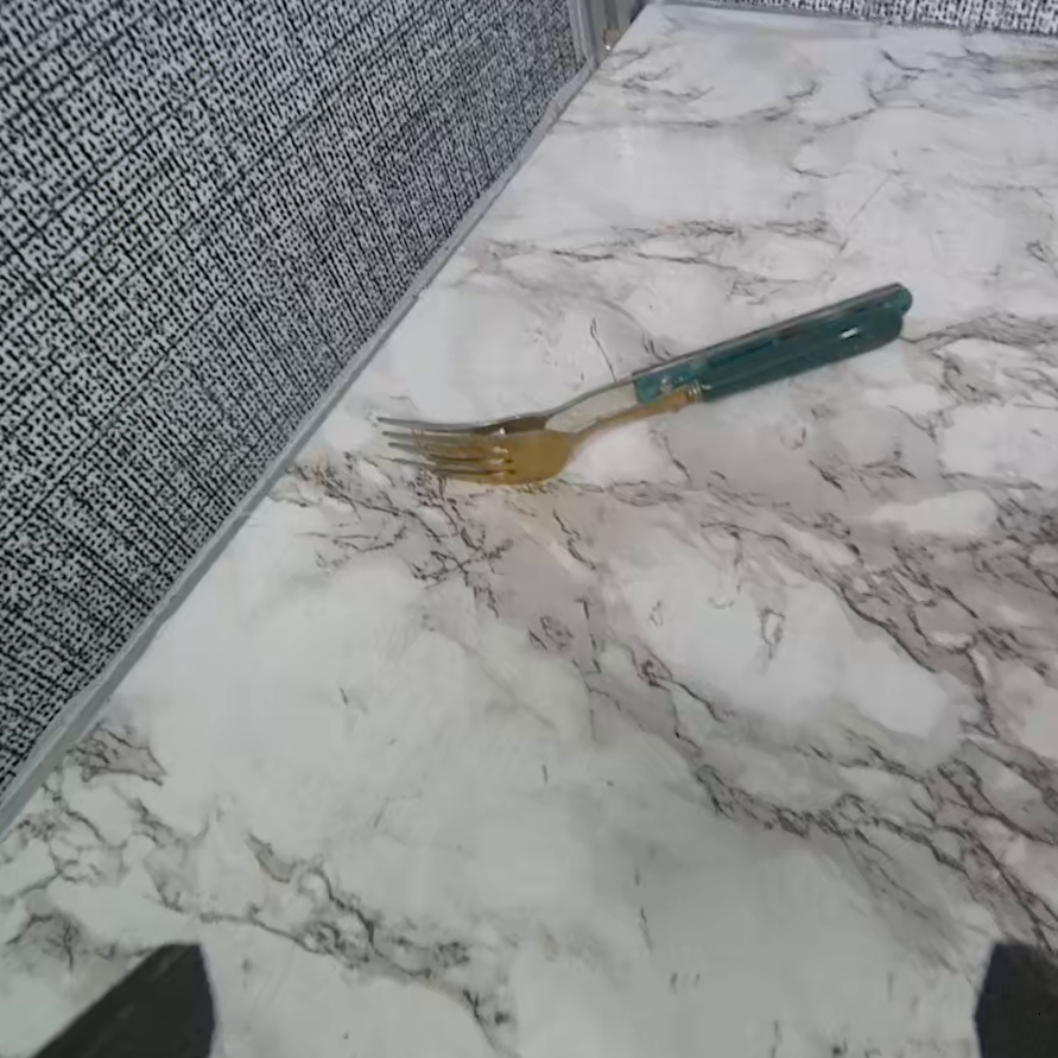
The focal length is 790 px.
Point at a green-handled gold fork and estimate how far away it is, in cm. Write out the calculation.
Position in the image: (646, 396)
Edges: (412, 462), (902, 336)
Size in the image = √((902 - 412)² + (462 - 336)²) = 506 px
Actual size ≈ 19.3 cm
Depth = focal length · actual size / size in the image = 790 · 19.3 / 506 = 30.1 cm
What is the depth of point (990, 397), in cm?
28.4
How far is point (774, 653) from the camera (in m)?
0.249
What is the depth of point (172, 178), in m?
0.336
